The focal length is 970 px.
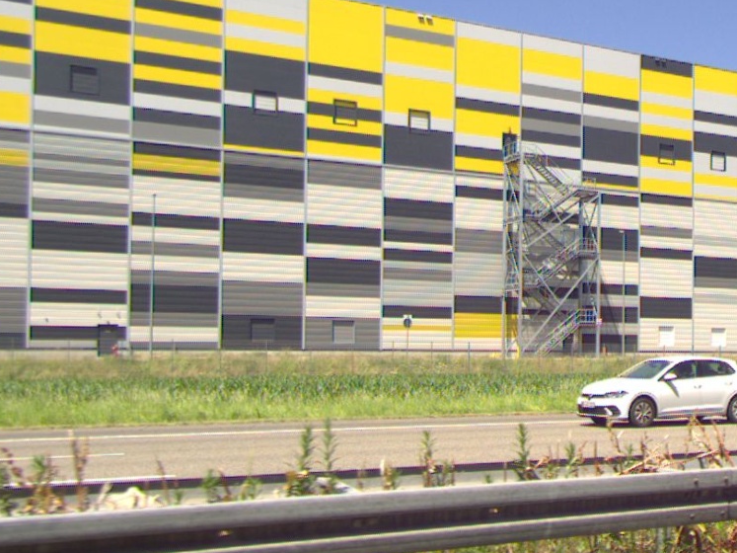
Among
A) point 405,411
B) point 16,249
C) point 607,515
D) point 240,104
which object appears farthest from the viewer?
point 240,104

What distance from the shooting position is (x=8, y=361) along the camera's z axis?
53415 mm

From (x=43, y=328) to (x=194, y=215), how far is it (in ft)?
42.2

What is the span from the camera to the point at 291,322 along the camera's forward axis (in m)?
79.3

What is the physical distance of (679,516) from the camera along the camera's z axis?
5.17 metres

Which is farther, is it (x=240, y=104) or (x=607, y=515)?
(x=240, y=104)

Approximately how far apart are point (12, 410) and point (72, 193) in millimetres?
53465

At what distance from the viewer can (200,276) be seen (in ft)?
254

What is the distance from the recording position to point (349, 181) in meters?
81.3

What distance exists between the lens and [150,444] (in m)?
15.3

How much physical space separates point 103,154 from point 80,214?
4.53m

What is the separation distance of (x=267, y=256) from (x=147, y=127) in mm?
12368

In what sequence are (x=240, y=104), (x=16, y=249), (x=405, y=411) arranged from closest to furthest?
(x=405, y=411), (x=16, y=249), (x=240, y=104)

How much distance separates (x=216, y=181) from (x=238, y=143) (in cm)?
331

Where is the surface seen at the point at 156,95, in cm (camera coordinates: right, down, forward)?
(-1513, -1277, 7717)

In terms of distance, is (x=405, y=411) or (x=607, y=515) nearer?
(x=607, y=515)

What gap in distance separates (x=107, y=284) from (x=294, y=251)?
13779 millimetres

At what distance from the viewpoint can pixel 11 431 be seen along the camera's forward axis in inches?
743

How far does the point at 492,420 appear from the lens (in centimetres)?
2009

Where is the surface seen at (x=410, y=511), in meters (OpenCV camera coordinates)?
(0.21, 1.10, 4.75)

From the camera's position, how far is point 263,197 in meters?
79.1

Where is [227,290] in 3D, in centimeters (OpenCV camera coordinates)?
(-1036, 110, 7795)

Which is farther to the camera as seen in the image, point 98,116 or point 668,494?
point 98,116
